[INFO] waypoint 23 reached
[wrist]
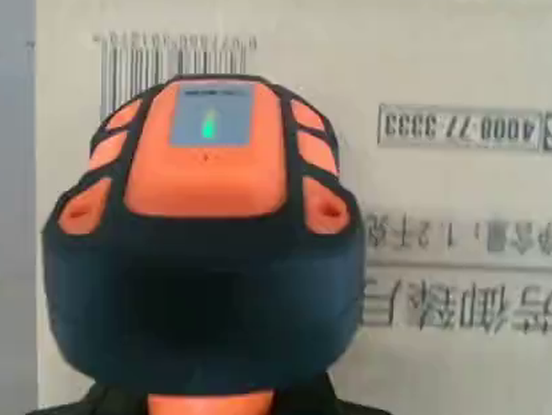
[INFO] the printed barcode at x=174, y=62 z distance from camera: 0.18 m
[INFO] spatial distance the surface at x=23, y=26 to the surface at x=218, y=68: 0.30 m
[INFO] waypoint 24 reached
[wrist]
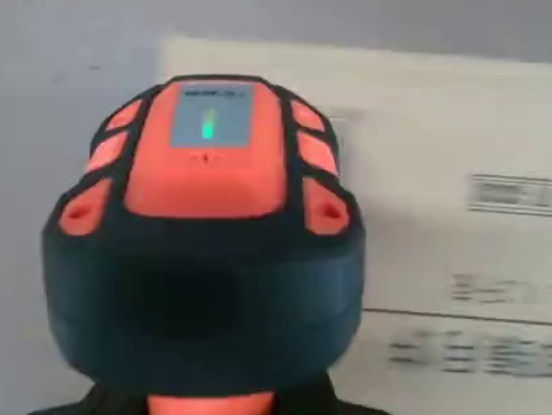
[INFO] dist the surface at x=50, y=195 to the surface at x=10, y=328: 0.13 m
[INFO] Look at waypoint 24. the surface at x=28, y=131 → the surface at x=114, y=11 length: 0.13 m
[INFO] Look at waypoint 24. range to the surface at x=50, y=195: 0.44 m
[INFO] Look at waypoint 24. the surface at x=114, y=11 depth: 0.42 m
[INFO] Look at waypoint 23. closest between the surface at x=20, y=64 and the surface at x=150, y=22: the surface at x=150, y=22
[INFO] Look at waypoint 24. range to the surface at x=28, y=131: 0.43 m
